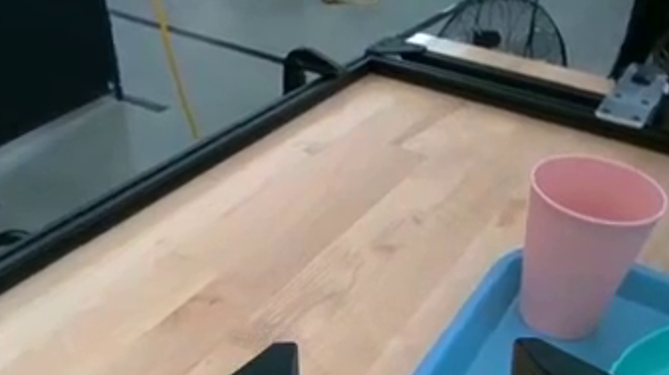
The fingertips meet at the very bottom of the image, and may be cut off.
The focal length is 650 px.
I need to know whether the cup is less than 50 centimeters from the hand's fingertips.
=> yes
